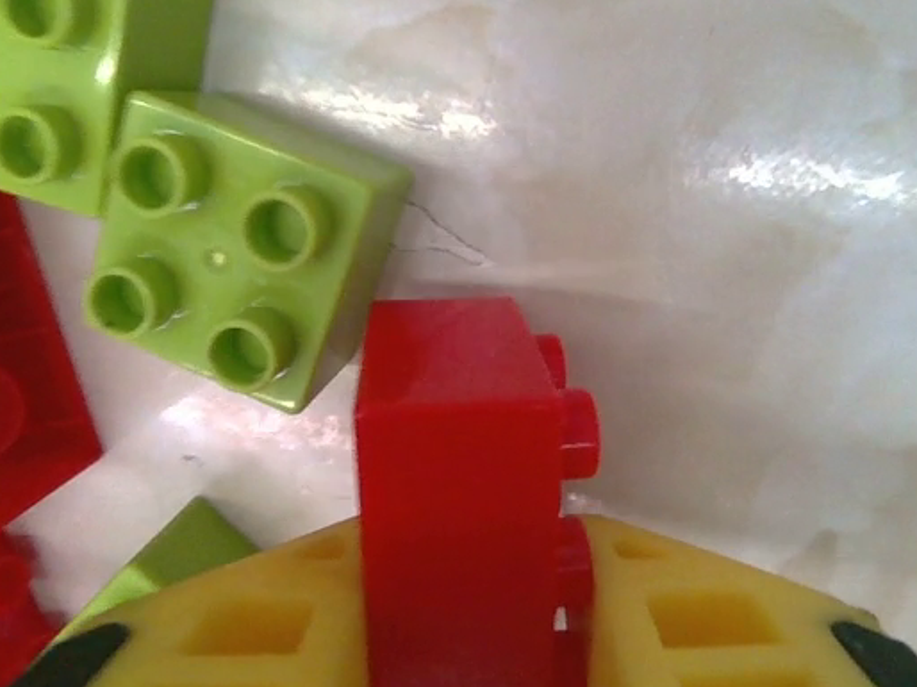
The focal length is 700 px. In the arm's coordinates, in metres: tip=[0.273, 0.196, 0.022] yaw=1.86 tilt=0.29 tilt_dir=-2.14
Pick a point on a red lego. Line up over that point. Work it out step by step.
Red lego: at (475, 430)
Going straight down, the gripper lands at: (477, 551)
Gap right in the image ≈ 0.004 m
Gap up in the image ≈ 0.026 m
Image right, in the arm's axes = (cos(yaw), sin(yaw)) = (cos(1.86), sin(1.86)) = (-0.285, 0.958)
Image up, in the arm's axes = (-sin(yaw), cos(yaw)) = (-0.958, -0.285)
Move = gap right · image right + gap up · image up = 0.004 · (-0.285, 0.958) + 0.026 · (-0.958, -0.285) = (-0.026, -0.004) m
Goal = tip + move = (0.273, 0.196) + (-0.026, -0.004) = (0.247, 0.192) m
Distance to move = √((-0.026)² + (-0.004)²) = 0.026 m
Lined up before the move (within 0.02 m)? 0.026 ≥ 0.02, so no
